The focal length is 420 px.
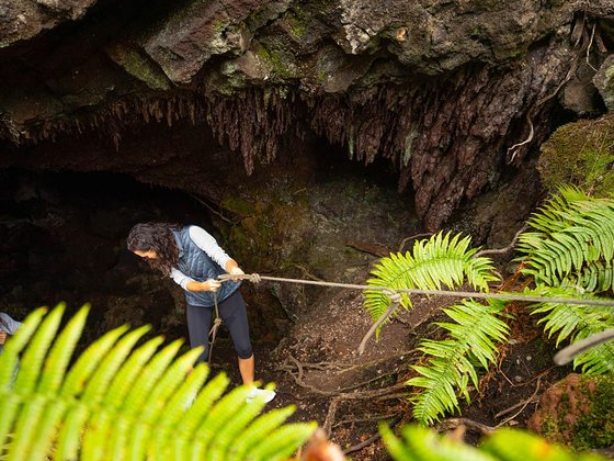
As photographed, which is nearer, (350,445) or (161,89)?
(350,445)

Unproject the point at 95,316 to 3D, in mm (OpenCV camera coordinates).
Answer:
(-3847, 1566, 7547)

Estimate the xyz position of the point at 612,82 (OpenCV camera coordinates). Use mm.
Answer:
(2877, -1392, 4002)

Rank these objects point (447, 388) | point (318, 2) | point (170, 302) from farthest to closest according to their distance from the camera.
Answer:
1. point (170, 302)
2. point (318, 2)
3. point (447, 388)

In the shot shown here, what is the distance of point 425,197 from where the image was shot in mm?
5407

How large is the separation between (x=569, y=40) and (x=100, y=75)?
15.9 ft

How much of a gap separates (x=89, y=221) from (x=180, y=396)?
8.70 metres

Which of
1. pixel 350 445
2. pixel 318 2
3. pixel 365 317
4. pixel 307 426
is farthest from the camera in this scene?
pixel 365 317

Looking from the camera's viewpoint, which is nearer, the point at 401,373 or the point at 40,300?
the point at 401,373

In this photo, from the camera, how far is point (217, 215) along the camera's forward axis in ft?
24.7

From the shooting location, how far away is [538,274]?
2.90 meters

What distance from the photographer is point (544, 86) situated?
441 cm

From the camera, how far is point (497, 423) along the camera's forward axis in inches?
101

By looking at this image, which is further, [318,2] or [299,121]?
[299,121]

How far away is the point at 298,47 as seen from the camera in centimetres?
423

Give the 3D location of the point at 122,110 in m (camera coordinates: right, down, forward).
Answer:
(-2.20, -1.43, 4.90)

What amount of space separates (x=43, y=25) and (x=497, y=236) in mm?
4896

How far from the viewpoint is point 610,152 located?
3.61m

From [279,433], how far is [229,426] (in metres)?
0.13

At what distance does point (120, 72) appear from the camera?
4.34 meters

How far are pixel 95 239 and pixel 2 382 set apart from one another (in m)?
8.47

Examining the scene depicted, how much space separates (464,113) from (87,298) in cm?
727

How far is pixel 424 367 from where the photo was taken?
9.55ft
